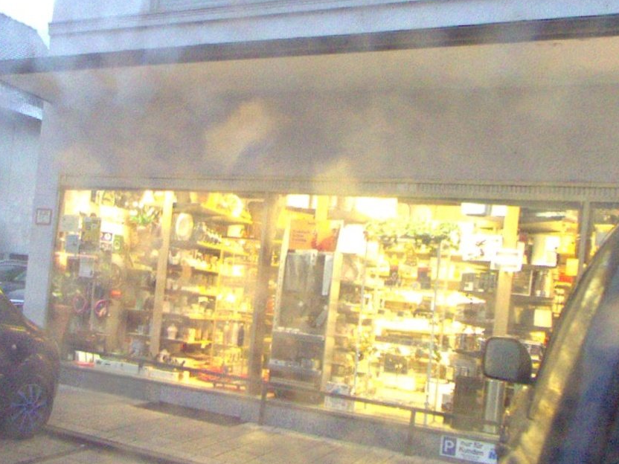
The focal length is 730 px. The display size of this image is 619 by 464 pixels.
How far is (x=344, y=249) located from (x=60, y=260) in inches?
142

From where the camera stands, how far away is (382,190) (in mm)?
7833

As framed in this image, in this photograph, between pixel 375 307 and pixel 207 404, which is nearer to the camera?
pixel 207 404

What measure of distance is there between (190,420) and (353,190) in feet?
9.50

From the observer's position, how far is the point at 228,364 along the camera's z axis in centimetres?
874

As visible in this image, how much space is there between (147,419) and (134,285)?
12.7ft

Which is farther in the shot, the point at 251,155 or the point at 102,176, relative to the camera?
the point at 102,176

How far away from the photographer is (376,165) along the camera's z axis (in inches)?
310

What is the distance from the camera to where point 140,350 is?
29.7 ft

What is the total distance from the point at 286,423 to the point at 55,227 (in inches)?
152

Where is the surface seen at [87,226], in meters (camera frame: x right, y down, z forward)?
(-2.77, -0.09, 8.96)

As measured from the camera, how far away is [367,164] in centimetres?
789

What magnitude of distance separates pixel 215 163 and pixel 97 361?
2.76 metres

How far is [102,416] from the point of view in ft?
22.9

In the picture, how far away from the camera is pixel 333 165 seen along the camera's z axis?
8002mm

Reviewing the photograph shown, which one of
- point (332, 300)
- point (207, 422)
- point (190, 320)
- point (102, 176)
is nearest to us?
point (207, 422)

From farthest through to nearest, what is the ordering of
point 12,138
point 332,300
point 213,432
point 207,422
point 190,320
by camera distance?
1. point 12,138
2. point 190,320
3. point 332,300
4. point 207,422
5. point 213,432

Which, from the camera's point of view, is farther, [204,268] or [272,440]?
[204,268]

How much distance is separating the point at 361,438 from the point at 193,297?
322 centimetres

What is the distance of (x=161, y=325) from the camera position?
9004mm

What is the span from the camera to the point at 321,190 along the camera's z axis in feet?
26.3

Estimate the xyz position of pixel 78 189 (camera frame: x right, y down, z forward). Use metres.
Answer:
(-2.94, -0.54, 9.15)

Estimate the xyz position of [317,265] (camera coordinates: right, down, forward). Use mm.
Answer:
(78, 357, 8275)
